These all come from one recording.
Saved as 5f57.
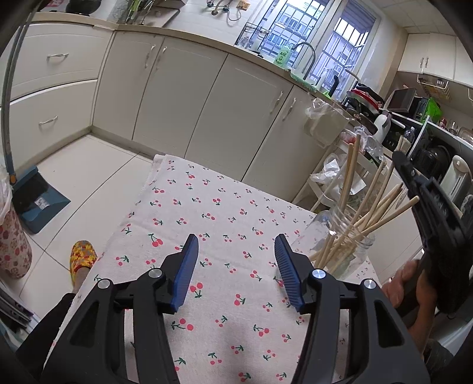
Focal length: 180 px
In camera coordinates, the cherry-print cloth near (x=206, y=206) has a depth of 266 millimeters.
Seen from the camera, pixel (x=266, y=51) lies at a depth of 1165 millimeters.
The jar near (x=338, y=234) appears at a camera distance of 160 millimeters.
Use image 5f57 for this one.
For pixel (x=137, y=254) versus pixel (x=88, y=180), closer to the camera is pixel (x=137, y=254).
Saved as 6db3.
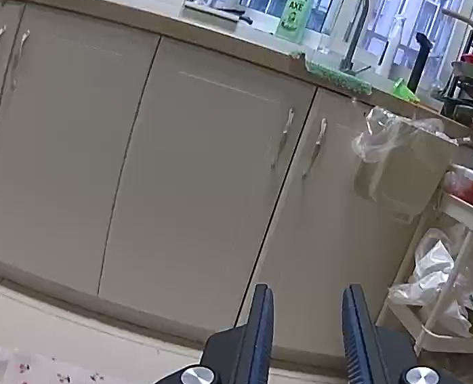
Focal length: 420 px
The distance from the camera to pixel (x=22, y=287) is 1059 millimeters.
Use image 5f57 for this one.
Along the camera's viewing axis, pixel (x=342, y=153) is 801 millimeters out.
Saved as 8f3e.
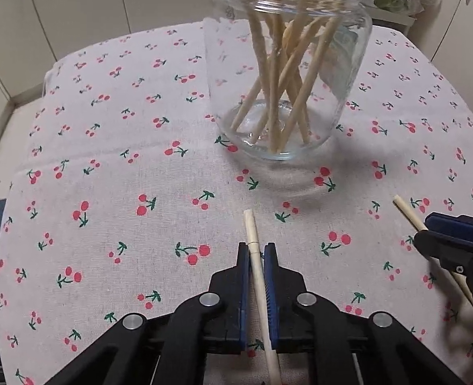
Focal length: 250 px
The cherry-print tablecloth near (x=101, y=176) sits 152 millimeters from the camera.
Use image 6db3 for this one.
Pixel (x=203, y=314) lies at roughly 1058 millimeters from the camera.
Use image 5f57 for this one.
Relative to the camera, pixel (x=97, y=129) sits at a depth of 928 millimeters.
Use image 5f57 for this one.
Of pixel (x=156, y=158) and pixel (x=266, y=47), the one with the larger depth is pixel (x=266, y=47).
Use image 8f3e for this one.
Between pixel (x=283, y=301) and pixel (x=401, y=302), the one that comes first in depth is pixel (x=283, y=301).
